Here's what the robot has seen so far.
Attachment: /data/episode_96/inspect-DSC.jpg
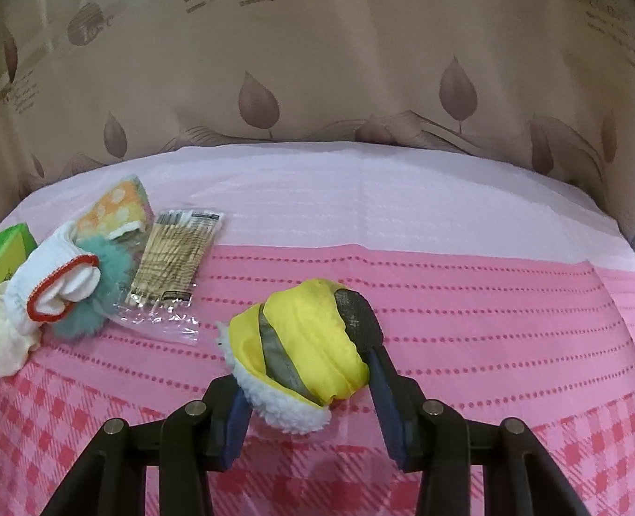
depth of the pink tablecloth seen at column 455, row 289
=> 6.8 inches.
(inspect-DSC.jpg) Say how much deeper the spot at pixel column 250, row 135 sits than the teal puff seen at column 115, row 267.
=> 7.7 inches.
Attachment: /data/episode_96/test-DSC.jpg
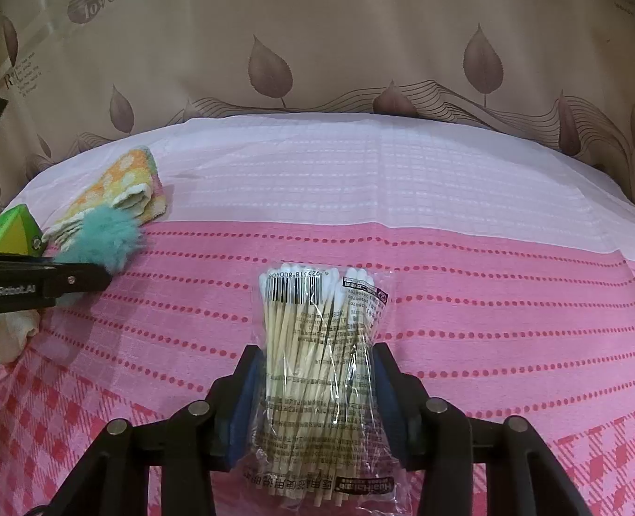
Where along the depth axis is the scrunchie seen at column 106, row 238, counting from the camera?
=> 6.2 inches.
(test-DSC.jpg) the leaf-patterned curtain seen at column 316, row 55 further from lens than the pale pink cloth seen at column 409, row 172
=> Yep.
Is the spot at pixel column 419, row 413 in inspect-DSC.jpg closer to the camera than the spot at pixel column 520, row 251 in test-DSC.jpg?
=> Yep.
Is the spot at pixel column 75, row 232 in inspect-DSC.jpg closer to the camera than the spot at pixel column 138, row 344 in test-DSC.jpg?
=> Nope.
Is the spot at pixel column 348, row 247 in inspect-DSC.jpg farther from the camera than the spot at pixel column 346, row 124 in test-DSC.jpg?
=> Nope.
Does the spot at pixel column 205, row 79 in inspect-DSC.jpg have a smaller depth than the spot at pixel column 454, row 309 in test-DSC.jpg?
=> Nope.
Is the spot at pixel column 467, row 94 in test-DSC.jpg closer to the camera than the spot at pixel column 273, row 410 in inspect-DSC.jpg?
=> Nope.
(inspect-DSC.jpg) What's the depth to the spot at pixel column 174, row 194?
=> 11.2 inches.
